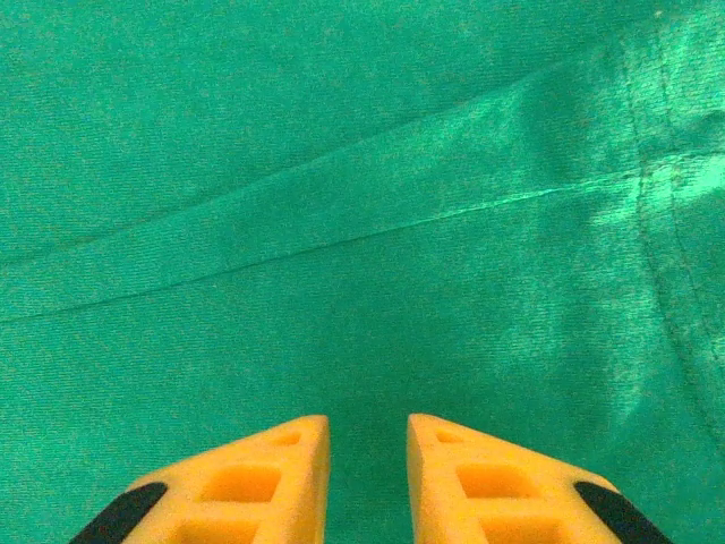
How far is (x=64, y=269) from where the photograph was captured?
0.113 meters

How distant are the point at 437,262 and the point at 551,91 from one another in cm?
4.3

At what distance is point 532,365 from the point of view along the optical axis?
0.098m

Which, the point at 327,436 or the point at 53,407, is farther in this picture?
the point at 53,407

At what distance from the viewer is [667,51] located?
0.087 metres

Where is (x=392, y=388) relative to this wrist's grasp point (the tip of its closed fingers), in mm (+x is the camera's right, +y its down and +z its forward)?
(6, -7, 10)

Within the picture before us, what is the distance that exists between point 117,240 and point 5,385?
0.052m

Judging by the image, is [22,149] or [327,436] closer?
[327,436]

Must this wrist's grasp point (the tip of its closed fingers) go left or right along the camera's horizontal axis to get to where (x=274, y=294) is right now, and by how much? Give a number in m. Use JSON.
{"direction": "left", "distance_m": 0.022}

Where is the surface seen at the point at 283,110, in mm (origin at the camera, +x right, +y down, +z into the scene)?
(-19, -36, 102)

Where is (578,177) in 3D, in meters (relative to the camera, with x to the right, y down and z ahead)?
(0.045, -0.019, 0.093)

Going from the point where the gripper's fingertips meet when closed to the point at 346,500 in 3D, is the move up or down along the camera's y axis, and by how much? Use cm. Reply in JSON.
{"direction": "down", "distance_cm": 2.1}

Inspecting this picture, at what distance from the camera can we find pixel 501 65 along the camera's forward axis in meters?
0.094

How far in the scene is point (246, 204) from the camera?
4.12 inches

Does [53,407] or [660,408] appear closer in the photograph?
[660,408]

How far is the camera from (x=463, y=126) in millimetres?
96

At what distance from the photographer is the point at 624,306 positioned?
95 millimetres

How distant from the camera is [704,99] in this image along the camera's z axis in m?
0.086

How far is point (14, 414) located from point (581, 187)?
15.3cm

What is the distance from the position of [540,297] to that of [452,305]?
0.76 inches

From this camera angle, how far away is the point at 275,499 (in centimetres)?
6.0

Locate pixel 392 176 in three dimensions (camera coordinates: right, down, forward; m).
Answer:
(0.006, -0.021, 0.099)

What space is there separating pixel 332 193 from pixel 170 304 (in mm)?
49

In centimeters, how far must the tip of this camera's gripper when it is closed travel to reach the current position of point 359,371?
1.5

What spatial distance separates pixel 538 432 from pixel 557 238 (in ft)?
0.143
